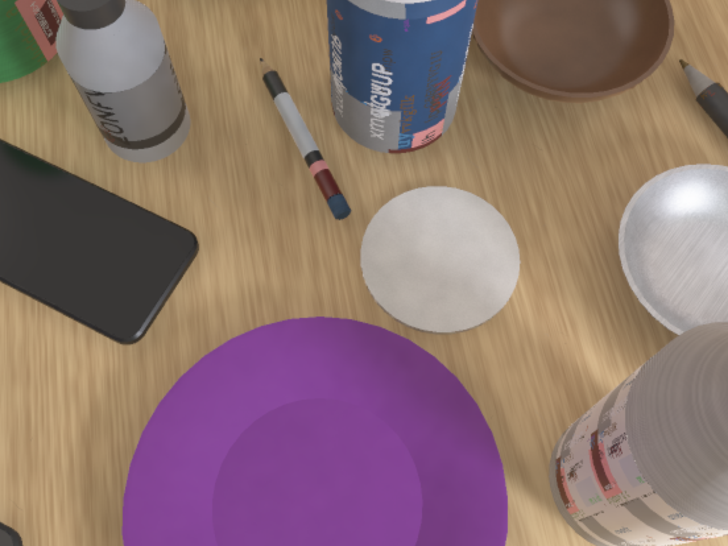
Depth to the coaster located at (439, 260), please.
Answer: 44.0 centimeters
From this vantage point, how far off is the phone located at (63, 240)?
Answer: 43.8 centimeters
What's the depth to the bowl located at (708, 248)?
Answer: 44.4 centimeters
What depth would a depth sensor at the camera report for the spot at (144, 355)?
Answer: 42.2 centimeters
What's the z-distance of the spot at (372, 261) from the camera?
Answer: 44.0 centimeters
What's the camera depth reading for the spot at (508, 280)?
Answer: 43.6 centimeters
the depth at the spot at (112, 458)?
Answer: 40.1 centimeters
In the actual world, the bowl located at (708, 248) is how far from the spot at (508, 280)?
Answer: 11.6 centimeters
